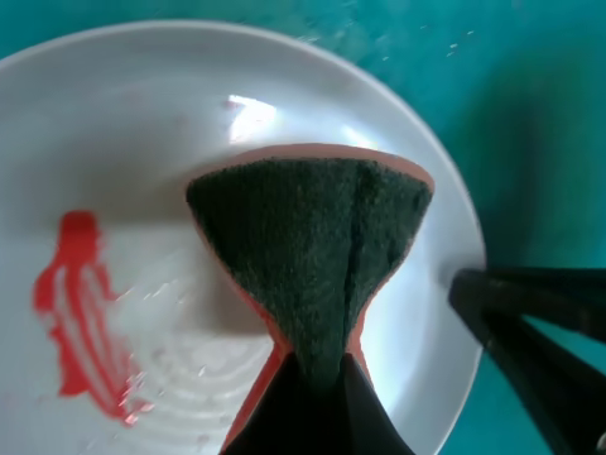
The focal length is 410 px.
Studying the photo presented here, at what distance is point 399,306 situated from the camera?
16.1cm

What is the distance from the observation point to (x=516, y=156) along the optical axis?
0.532 ft

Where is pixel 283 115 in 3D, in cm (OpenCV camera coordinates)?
(-0.6, -3.6, 13.3)

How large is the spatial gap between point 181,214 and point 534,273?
117 mm

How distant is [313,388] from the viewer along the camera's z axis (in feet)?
0.269

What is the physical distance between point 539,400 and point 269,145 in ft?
0.381

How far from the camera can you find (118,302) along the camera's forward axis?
0.133 meters

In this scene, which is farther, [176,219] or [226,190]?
[176,219]

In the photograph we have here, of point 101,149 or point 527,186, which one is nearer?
point 101,149

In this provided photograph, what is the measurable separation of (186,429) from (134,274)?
0.201 feet

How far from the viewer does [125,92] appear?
0.120 metres

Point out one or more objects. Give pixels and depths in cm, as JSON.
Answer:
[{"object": "tray", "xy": [582, 114], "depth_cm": 16.7}, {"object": "plate", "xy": [65, 139], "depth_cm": 11.9}, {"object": "sponge", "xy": [312, 234], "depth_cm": 8.8}]

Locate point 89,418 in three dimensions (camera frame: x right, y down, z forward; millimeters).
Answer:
(-72, 64, 139)

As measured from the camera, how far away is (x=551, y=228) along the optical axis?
175mm

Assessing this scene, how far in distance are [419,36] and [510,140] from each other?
0.185 ft

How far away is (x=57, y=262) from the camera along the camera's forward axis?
0.126 m

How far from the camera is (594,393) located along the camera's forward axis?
0.405 feet

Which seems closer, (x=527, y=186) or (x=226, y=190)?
(x=226, y=190)
